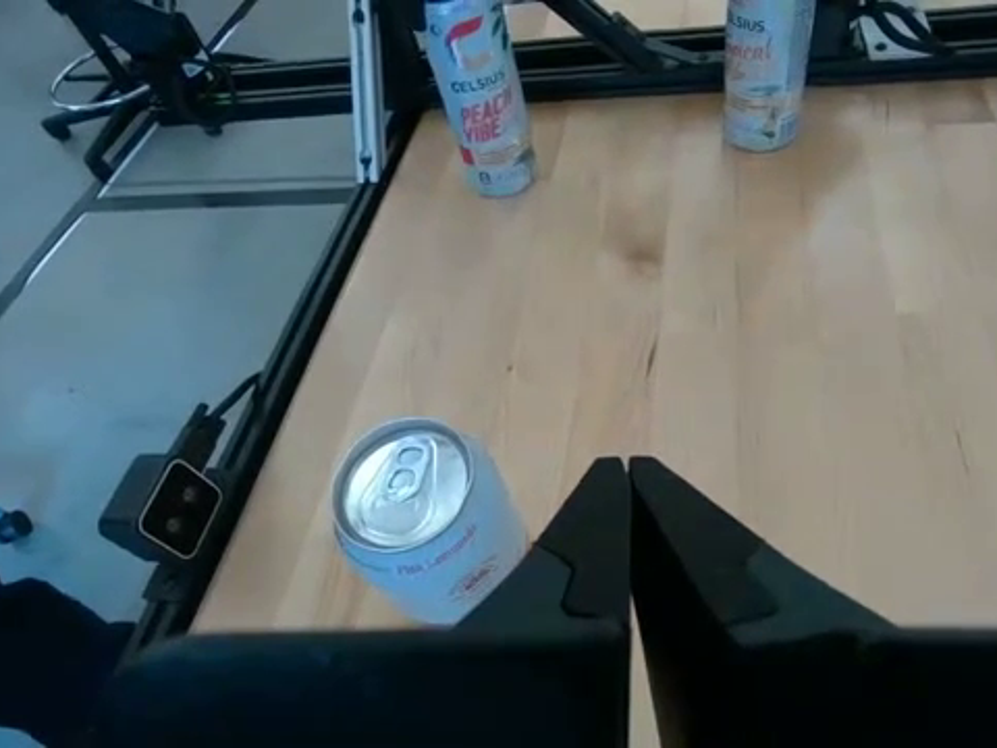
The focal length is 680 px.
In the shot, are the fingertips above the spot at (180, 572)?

Yes.

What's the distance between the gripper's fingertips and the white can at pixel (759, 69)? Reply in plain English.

The Euclidean distance from the gripper fingertips to the white can at pixel (759, 69) is 43.6 cm.

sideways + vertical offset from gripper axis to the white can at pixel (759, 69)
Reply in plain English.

The in-plane displacement from the gripper axis to the white can at pixel (759, 69) amounts to 12.5 cm right and 8.7 cm up.

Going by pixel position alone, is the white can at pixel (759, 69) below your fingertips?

No.

